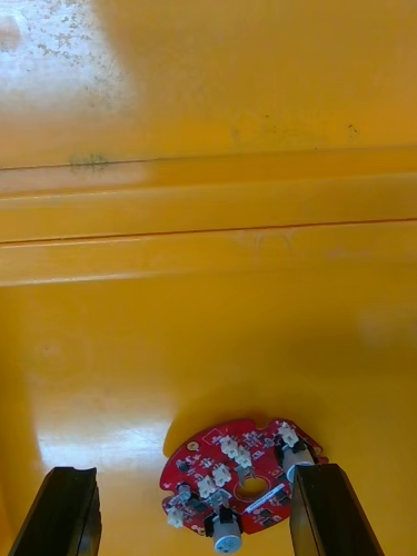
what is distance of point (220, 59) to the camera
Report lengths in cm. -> 18.5 cm
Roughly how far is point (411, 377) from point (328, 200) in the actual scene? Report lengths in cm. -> 14.3 cm
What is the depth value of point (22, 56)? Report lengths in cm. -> 18.2 cm
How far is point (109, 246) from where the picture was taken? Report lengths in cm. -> 14.5 cm
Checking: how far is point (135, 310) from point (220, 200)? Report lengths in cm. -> 9.9 cm
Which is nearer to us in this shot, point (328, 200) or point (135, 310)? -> point (328, 200)
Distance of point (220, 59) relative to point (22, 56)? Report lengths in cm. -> 8.4 cm
